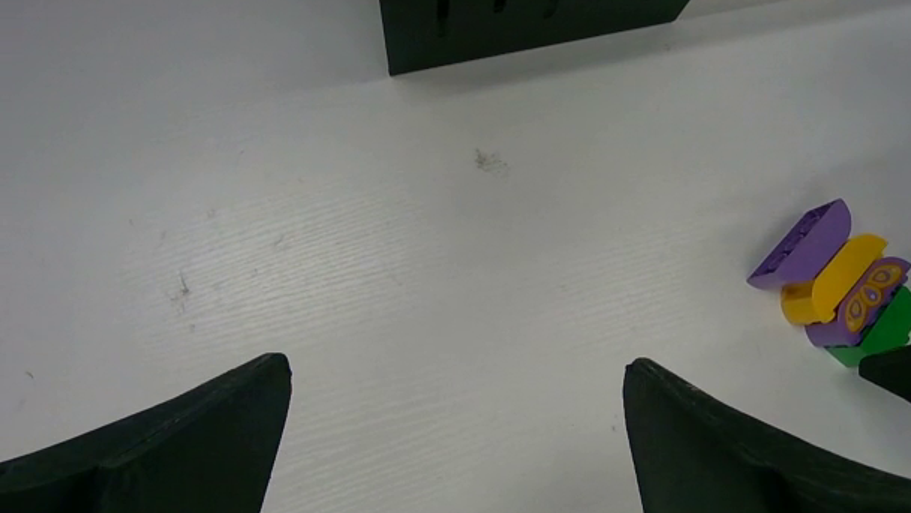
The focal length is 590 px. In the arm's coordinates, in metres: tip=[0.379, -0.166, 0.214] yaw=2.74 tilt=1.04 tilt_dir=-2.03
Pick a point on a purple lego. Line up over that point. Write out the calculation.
Purple lego: pixel (800, 255)
Spot straight below the gripper: (430, 382)
Offset right in the picture ≈ 0.209 m
Offset up in the picture ≈ 0.073 m
Picture right, in the arm's axes = (cos(yaw), sin(yaw)) = (cos(2.74), sin(2.74)) = (-0.920, 0.391)
Picture up, in the arm's axes = (-sin(yaw), cos(yaw)) = (-0.391, -0.920)
Move = offset right * picture right + offset up * picture up = 0.209 * (-0.920, 0.391) + 0.073 * (-0.391, -0.920) = (-0.221, 0.015) m
New position = tip + move = (0.379, -0.166) + (-0.221, 0.015) = (0.158, -0.151) m
Distance to move = sqrt((-0.221)^2 + 0.015^2) = 0.222 m
Lined up to begin with (within 0.02 m)? 0.222 >= 0.02, so no
